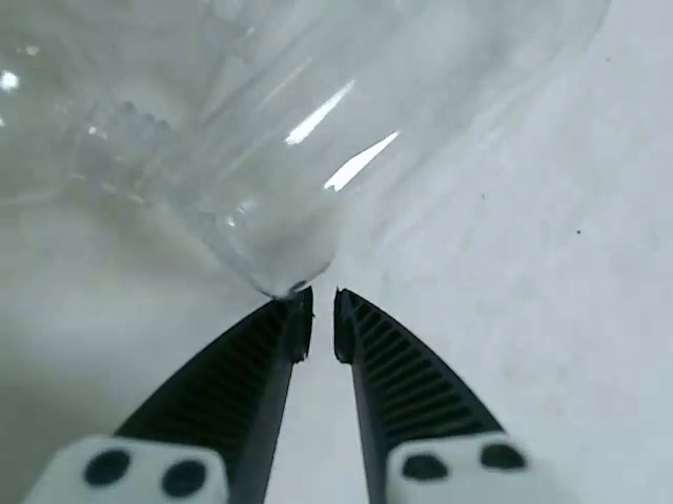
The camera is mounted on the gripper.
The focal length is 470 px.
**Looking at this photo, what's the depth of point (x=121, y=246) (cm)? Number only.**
13.3

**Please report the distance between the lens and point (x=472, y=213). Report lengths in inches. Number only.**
5.6

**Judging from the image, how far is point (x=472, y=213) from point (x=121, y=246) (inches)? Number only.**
4.0

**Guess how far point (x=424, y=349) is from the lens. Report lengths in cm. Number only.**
10.9

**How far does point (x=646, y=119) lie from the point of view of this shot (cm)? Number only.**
14.1

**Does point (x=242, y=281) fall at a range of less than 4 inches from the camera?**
no

